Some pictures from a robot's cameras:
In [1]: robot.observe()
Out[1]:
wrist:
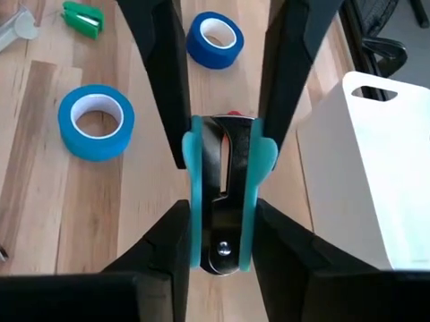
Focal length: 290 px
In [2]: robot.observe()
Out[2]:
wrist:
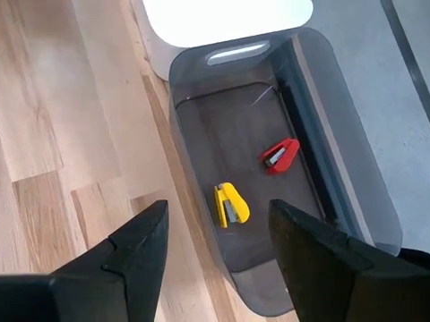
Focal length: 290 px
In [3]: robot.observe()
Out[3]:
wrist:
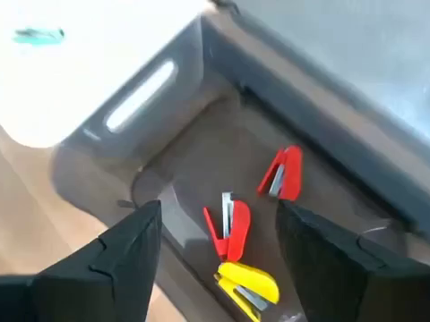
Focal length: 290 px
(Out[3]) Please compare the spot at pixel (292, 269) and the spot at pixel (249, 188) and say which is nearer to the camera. spot at pixel (292, 269)
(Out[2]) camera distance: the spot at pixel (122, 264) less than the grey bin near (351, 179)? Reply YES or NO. YES.
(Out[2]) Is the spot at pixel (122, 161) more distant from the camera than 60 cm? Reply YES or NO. NO.
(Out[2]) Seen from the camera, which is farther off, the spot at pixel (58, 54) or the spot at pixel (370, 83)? spot at pixel (370, 83)
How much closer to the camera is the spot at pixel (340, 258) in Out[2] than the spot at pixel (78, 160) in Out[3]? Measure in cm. 9.9
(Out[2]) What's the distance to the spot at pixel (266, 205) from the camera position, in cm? 29.0
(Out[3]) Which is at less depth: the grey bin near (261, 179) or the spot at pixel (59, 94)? grey bin near (261, 179)
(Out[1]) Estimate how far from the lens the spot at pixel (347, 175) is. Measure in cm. 25.9
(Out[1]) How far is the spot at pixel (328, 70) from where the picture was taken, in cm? 40.8
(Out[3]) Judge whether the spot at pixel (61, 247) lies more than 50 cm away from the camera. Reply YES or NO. NO.
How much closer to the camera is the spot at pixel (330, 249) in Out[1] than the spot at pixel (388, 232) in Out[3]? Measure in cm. 12.5
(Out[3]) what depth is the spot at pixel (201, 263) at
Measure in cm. 20.3
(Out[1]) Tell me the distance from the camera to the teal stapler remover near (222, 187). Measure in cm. 10.3
